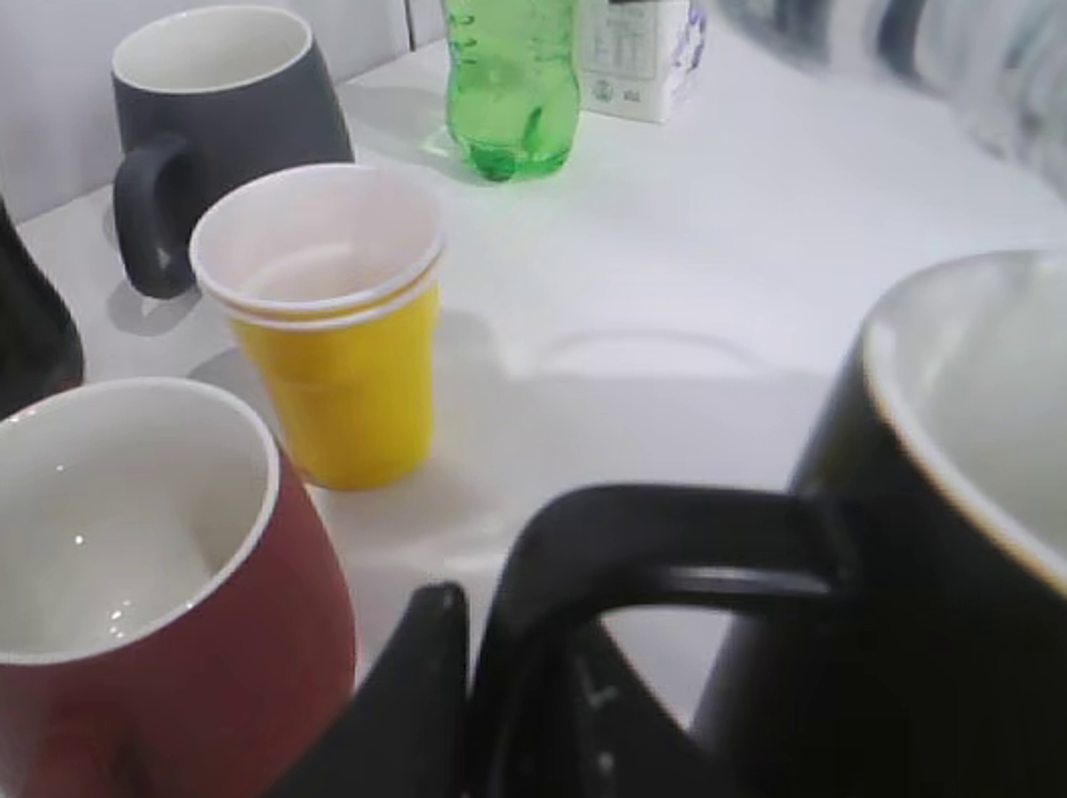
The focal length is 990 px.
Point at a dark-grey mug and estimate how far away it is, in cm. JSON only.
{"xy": [216, 113], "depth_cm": 35.0}
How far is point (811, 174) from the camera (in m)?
0.431
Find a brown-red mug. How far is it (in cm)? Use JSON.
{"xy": [132, 609], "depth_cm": 26.5}
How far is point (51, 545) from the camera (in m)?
0.239
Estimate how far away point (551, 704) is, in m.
0.093
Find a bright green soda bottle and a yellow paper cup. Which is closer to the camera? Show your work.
Bright green soda bottle: at (515, 55), depth ~ 40.9 cm
Yellow paper cup: at (325, 317), depth ~ 26.0 cm
Depths: 26.0 < 40.9
Answer: yellow paper cup
